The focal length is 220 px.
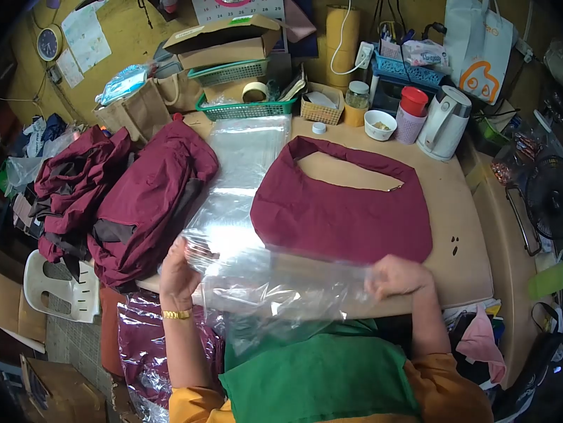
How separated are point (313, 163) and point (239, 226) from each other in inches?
9.95

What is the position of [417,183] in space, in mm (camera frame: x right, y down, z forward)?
(326, -69, 444)

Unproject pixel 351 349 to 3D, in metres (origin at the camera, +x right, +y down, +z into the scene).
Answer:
(0.088, 0.176, 0.225)

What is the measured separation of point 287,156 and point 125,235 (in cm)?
42.6

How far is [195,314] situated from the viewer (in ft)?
1.83

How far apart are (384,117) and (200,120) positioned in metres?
0.64

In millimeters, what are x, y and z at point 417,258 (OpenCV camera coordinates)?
(282, 97, 380)

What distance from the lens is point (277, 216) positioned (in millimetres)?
443

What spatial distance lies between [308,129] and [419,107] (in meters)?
0.35

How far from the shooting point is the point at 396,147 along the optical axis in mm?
566

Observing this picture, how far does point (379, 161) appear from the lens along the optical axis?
48.2 cm

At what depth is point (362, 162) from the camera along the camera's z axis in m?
0.50

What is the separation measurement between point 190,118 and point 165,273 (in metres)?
0.66

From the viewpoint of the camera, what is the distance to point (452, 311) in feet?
1.22

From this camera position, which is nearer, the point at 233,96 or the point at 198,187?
the point at 198,187

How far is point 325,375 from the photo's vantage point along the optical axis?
17.4 cm

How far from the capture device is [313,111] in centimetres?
59.7

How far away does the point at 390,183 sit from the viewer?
0.49 m

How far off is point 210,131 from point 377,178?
54.1 centimetres
